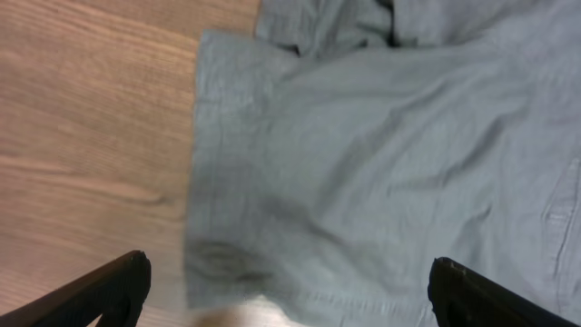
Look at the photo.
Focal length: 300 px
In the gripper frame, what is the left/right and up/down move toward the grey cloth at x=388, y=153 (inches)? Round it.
Right 4 inches and down 2 inches.
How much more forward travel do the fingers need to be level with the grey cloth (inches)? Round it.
8 inches.
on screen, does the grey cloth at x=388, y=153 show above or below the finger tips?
Above.
